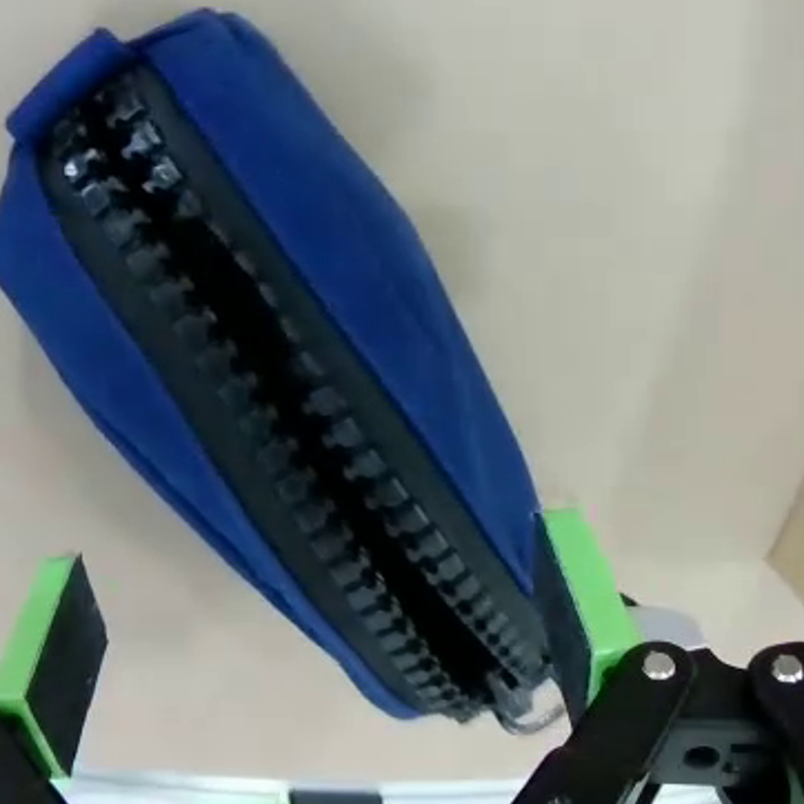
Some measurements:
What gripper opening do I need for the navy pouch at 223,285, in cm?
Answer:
Approximately 7.7 cm.
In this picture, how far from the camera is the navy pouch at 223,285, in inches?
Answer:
The depth is 6.1 in.
